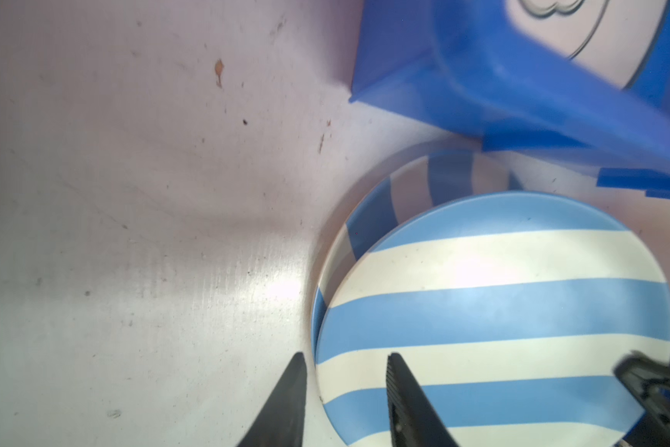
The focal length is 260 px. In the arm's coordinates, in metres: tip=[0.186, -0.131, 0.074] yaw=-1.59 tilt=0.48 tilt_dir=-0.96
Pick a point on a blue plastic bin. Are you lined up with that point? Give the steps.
Blue plastic bin: pixel (515, 99)
Going straight down, the gripper lands at: (300, 292)
Error right in the image ≈ 0.036 m
Error up in the image ≈ 0.085 m
Image right, in the arm's axes = (cos(yaw), sin(yaw)) = (cos(-1.59), sin(-1.59)) = (-0.019, -1.000)
Image up, in the arm's axes = (-sin(yaw), cos(yaw)) = (1.000, -0.019)
Move = error right × image right + error up × image up = 0.036 × (-0.019, -1.000) + 0.085 × (1.000, -0.019) = (0.084, -0.038) m
Target = tip + move = (0.186, -0.131) + (0.084, -0.038) = (0.270, -0.169) m
Length of the move = √(0.084² + (-0.038)²) = 0.092 m
Lined up (within 0.02 m)? 0.092 ≥ 0.02, so no
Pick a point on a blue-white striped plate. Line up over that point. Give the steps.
Blue-white striped plate: pixel (512, 291)
Going straight down, the gripper lands at: (300, 292)
Error right in the image ≈ 0.106 m
Error up in the image ≈ 0.006 m
Image right, in the arm's axes = (cos(yaw), sin(yaw)) = (cos(-1.59), sin(-1.59)) = (-0.019, -1.000)
Image up, in the arm's axes = (-sin(yaw), cos(yaw)) = (1.000, -0.019)
Move = error right × image right + error up × image up = 0.106 × (-0.019, -1.000) + 0.006 × (1.000, -0.019) = (0.004, -0.106) m
Target = tip + move = (0.186, -0.131) + (0.004, -0.106) = (0.190, -0.237) m
Length of the move = √(0.004² + (-0.106)²) = 0.106 m
Lined up already (within 0.02 m)? 0.106 ≥ 0.02, so no
